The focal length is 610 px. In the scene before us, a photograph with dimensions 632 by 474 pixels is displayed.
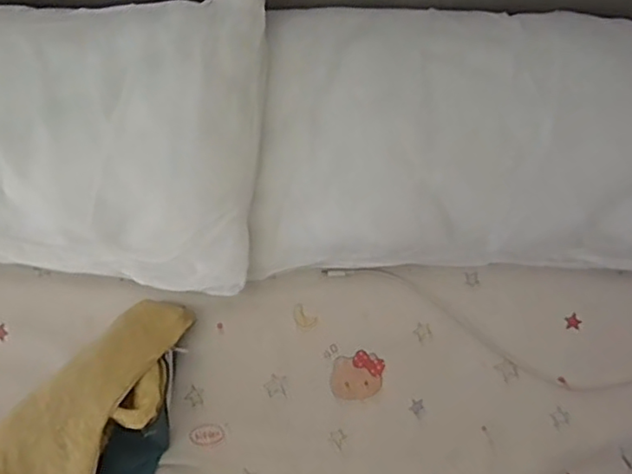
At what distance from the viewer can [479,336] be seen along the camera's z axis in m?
0.610

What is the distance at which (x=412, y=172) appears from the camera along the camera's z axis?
22.84 inches

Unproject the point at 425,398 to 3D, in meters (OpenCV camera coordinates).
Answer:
(0.110, 0.159, 0.593)

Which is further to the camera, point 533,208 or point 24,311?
point 24,311

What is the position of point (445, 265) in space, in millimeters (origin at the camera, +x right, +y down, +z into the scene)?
(135, 30, 615)

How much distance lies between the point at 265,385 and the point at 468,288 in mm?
228

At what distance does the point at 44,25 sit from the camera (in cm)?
66.1

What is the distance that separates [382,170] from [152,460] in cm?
34.9

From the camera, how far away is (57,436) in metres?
0.547

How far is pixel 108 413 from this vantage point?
21.55 inches

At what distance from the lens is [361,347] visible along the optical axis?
0.619 meters

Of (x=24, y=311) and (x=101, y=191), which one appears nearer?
(x=101, y=191)

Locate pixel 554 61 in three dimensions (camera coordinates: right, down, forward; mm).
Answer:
(243, -177, 591)

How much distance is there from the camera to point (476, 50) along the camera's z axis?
60.5cm

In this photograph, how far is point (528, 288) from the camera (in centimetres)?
61.8

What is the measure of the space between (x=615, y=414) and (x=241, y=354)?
37.3cm

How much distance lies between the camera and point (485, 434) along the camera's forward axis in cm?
57.4

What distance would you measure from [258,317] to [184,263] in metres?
0.094

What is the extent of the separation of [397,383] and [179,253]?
0.811ft

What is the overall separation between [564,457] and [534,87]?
14.25 inches
